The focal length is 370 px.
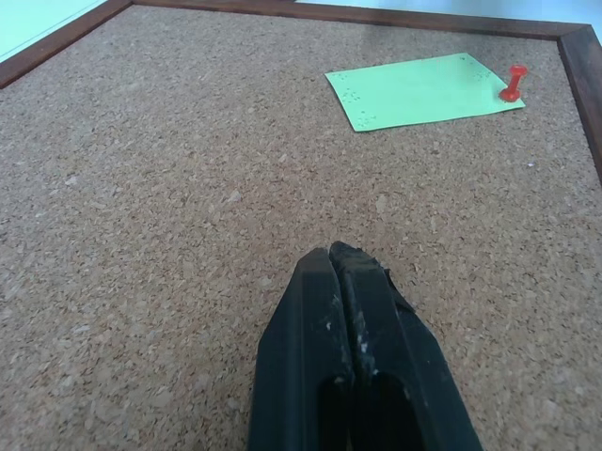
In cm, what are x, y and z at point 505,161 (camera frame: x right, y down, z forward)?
(7.5, -2.5, 13.4)

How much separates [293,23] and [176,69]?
0.079 meters

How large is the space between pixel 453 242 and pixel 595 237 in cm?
4.4

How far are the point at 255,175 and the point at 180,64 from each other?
0.098 m

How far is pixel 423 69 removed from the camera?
178 mm

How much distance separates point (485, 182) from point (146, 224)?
0.115m

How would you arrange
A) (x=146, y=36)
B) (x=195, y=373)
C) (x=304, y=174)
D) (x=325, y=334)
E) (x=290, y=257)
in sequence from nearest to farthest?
(x=325, y=334) < (x=195, y=373) < (x=290, y=257) < (x=304, y=174) < (x=146, y=36)

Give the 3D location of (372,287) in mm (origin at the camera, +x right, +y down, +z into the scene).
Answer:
(14, 12, 72)

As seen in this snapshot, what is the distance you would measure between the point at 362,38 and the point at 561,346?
177 millimetres

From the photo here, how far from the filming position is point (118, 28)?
0.726ft

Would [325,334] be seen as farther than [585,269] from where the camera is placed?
No

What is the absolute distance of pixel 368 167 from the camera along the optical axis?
0.438 ft

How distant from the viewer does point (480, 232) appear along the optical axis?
11.3 cm

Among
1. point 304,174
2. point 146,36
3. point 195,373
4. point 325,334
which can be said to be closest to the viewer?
point 325,334

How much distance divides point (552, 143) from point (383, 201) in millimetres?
75

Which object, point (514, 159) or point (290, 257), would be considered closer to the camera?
point (290, 257)

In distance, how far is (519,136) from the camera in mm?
143

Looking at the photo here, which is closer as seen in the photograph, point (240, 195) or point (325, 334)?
point (325, 334)

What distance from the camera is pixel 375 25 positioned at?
21.2 cm

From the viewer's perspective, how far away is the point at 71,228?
0.118 m

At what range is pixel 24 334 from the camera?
3.75 inches

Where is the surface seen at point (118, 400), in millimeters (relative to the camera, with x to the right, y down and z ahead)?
(-42, 40, 85)

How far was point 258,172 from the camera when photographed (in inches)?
5.24
